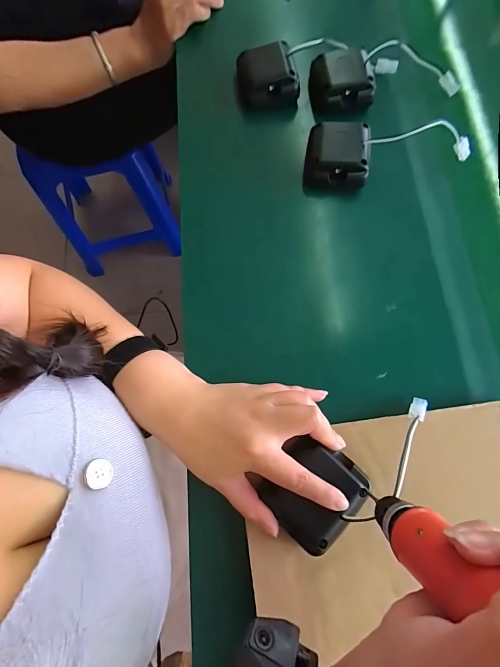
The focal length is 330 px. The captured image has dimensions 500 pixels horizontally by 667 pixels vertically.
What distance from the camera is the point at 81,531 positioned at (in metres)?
0.192

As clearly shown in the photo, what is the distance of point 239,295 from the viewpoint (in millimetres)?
592

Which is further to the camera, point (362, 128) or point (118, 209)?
point (118, 209)

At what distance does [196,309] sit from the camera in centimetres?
58.8

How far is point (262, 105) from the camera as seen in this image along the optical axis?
1.324ft

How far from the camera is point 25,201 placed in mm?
1465

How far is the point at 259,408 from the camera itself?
0.251 meters

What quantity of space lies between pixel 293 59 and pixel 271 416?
405mm

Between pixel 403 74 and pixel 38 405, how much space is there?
0.539m

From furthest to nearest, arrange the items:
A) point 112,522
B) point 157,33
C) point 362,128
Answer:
point 157,33
point 362,128
point 112,522

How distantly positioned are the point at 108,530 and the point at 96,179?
1210 millimetres

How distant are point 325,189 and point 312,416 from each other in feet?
0.841

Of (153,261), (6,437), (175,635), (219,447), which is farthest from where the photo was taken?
(153,261)

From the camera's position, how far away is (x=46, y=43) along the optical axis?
1.434 ft

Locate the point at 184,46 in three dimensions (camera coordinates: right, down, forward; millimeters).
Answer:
(-87, -385, 443)

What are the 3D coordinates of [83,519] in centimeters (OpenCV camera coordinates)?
(-9.8, 11.0, 19.5)

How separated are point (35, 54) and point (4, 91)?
0.065 metres

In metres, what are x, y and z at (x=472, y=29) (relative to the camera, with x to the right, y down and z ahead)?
(0.506, -0.692, 0.751)

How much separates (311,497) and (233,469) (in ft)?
0.193

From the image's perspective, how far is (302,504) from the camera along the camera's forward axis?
0.803 feet

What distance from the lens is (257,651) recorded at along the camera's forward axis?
17.4 cm

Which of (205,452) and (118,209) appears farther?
(118,209)

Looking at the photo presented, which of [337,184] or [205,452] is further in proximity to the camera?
[337,184]
